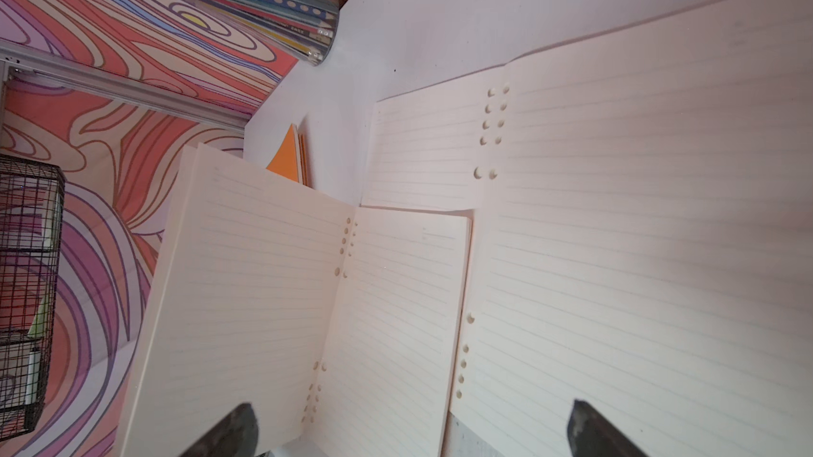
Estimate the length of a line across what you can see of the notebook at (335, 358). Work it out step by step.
True size ≈ 20.7 cm
Edges: (142, 326), (451, 378)
Size in the image = √((451 - 142)² + (378 - 326)²) = 313 px
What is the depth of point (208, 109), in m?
0.73
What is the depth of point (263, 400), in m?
0.29
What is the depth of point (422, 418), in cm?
23.5
